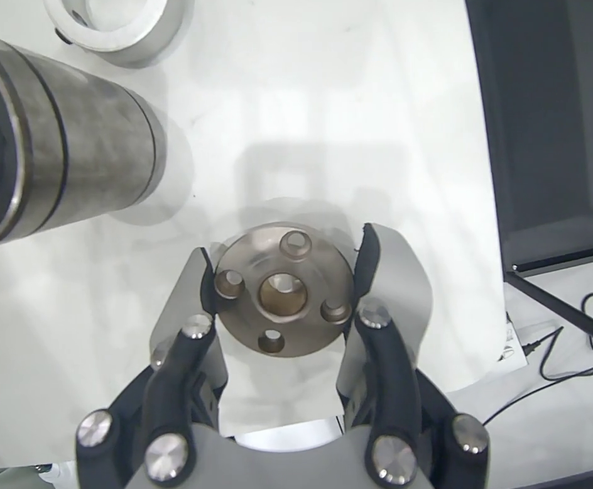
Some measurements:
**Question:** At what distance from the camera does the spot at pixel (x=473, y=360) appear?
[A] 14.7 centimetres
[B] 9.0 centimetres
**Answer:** A

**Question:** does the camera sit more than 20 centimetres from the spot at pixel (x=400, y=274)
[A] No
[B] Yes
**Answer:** A

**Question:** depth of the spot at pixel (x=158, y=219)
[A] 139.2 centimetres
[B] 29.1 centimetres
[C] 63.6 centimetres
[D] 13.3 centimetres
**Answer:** D

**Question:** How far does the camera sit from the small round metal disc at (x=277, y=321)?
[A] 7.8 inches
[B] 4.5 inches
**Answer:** B

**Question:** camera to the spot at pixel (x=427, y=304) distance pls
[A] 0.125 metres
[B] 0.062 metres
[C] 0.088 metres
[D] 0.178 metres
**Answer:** C

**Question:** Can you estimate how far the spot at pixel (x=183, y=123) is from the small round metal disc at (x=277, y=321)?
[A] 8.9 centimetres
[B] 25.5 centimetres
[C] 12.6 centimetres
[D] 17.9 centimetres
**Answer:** A

